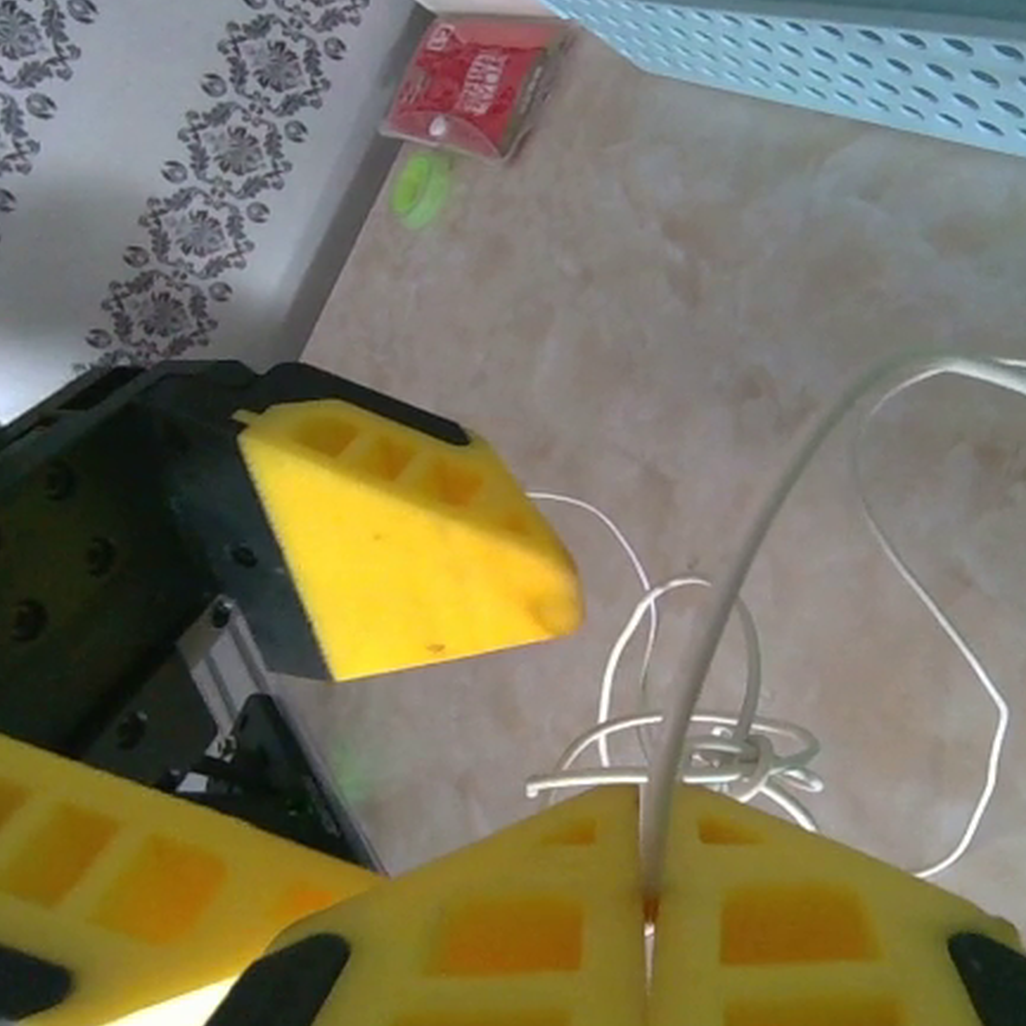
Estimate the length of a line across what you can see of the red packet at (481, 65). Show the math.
Real size ≈ 8.1 cm
Opposite edges: (450, 149), (500, 18)
Apparent size = √((500 - 450)² + (149 - 18)²) = 140 px
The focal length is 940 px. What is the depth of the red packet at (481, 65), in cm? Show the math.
Distance = focal length × real size / apparent size = 940 × 8.1 / 140 = 54.4 cm
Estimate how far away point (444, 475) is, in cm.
16.3
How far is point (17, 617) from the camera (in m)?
0.138
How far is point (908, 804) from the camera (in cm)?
26.0
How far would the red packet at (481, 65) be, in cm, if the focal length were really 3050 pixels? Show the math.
Distance = focal length × real size / apparent size = 3050 × 8.1 / 140 = 176.5 cm
